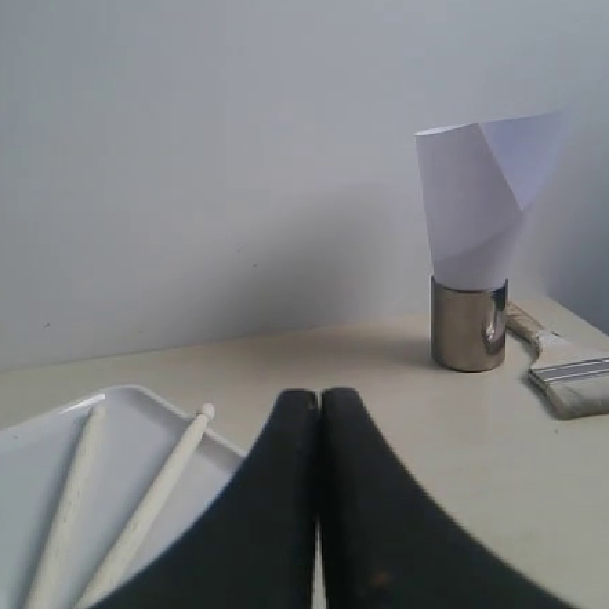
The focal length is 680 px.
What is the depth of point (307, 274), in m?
0.704
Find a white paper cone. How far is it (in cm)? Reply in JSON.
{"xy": [481, 200], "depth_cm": 54.0}
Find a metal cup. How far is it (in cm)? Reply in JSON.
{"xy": [470, 322], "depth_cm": 60.6}
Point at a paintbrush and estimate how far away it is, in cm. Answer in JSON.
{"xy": [584, 374], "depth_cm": 58.3}
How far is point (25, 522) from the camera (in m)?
0.462
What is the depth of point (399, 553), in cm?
7.0
